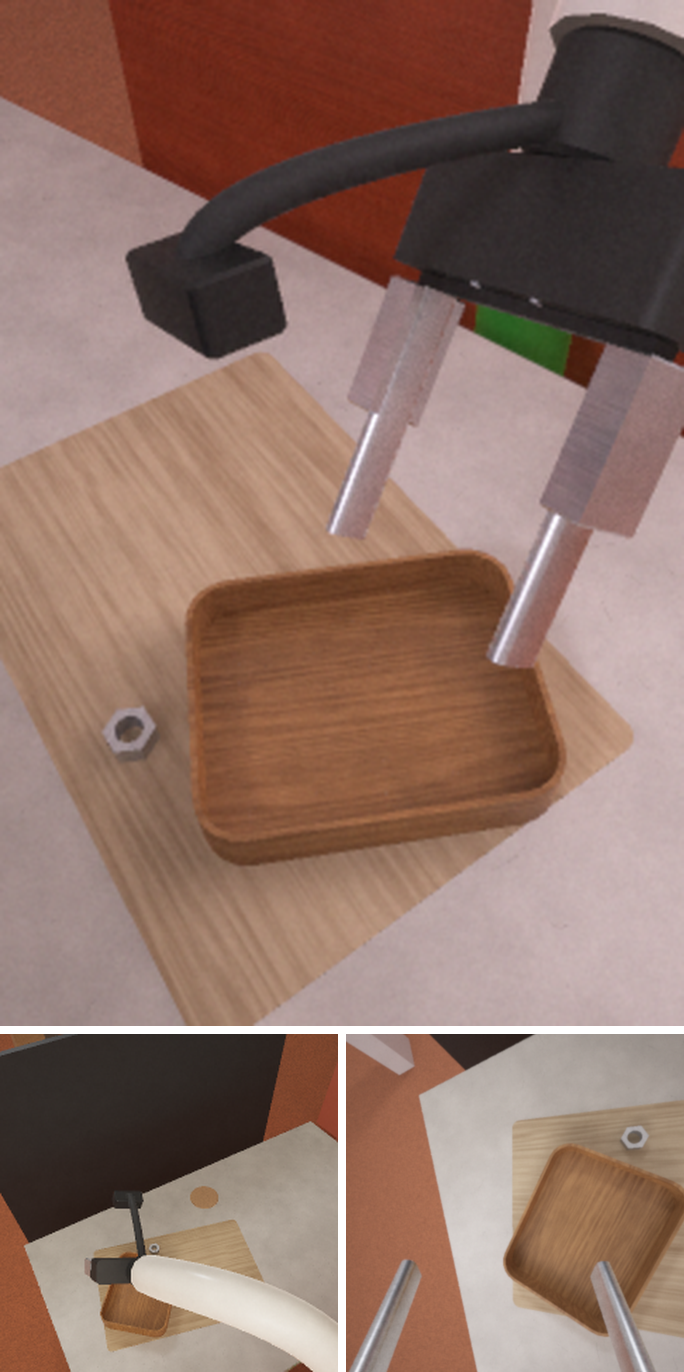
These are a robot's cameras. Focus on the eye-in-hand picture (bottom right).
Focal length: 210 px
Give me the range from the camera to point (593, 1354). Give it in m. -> 0.288 m.
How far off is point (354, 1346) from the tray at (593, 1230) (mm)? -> 1848 mm.
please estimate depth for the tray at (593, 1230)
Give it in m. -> 0.276 m.
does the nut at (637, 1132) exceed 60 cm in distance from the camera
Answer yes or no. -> No.
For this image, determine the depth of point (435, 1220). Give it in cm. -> 118.4 cm.
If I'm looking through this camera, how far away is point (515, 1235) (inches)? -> 10.9 in.
